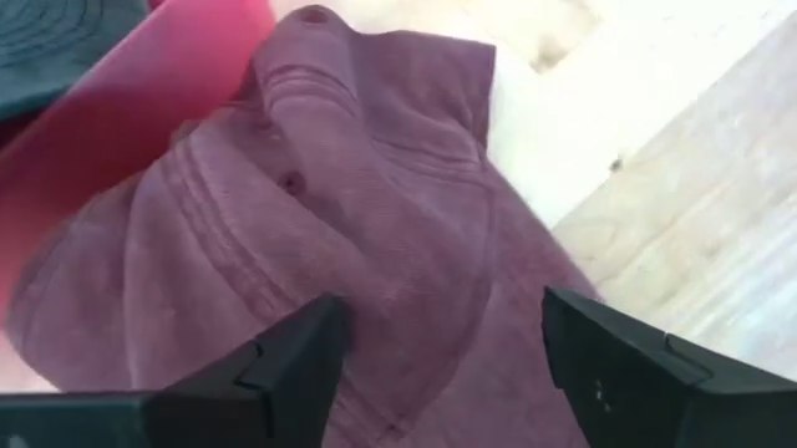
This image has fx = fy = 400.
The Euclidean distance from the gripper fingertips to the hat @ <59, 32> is 15.0 cm.
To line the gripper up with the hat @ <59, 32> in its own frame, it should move 12.3 cm left and 7.1 cm up.
